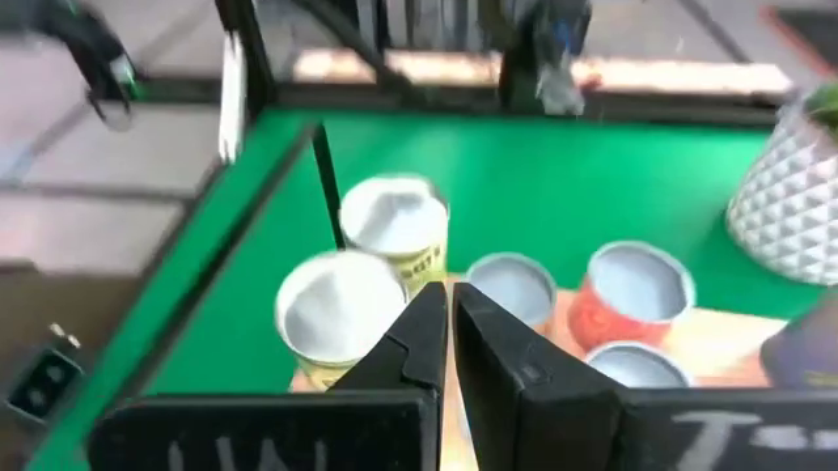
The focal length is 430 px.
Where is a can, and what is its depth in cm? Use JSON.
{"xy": [342, 296], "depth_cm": 22.3}
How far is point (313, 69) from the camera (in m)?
0.671
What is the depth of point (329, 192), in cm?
31.1
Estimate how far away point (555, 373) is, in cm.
6.2
